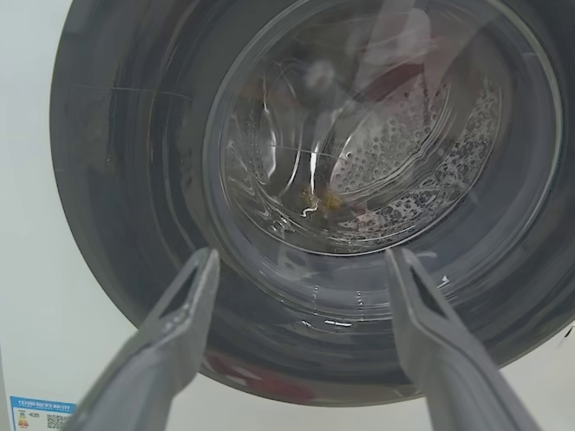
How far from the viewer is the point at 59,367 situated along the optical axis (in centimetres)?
42.1

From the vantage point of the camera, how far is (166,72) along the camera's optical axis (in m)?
0.29

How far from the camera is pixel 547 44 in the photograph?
29.4cm

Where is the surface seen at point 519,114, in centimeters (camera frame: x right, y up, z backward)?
(19.0, 8.2, -34.3)

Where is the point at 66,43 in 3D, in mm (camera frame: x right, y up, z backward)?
(-138, 107, -272)

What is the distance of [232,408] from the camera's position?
46.6cm

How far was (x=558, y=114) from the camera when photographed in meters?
0.33

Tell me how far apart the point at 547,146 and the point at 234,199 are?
268mm

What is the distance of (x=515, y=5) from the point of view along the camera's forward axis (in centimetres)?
28.2

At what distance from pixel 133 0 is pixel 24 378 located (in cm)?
38.7

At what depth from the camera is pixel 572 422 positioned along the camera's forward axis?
880mm

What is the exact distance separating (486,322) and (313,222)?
8.04 inches

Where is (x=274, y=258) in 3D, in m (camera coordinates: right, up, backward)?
(-0.012, -0.041, -0.398)

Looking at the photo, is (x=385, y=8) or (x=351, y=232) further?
(x=351, y=232)

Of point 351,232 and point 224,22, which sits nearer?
point 224,22

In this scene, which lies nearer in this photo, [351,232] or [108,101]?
[108,101]

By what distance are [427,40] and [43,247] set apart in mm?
348

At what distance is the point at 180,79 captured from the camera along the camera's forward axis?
0.975ft

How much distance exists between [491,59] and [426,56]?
0.159 feet

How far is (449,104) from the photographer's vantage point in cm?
35.3

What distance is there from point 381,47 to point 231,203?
17.2 cm
